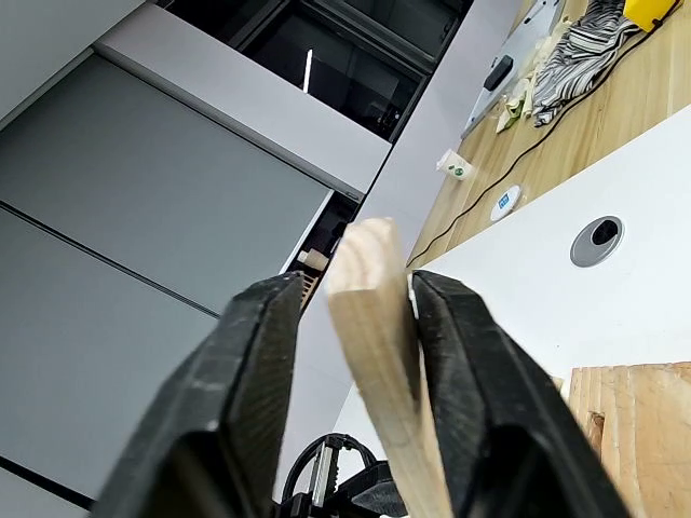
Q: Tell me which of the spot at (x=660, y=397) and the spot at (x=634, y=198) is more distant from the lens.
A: the spot at (x=634, y=198)
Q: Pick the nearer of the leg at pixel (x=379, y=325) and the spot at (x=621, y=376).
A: the leg at pixel (x=379, y=325)
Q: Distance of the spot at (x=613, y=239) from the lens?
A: 31.2 cm
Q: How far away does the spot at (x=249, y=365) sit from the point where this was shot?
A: 6.1 cm
